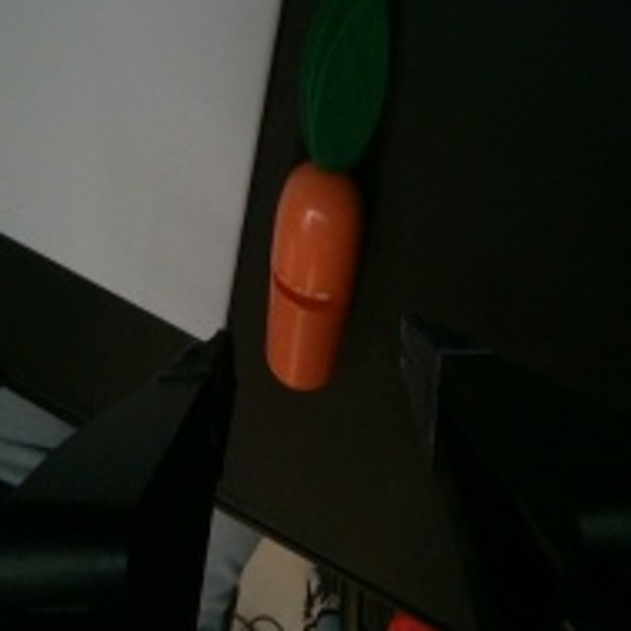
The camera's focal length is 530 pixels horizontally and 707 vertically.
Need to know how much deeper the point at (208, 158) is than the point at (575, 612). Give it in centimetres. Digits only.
14.9
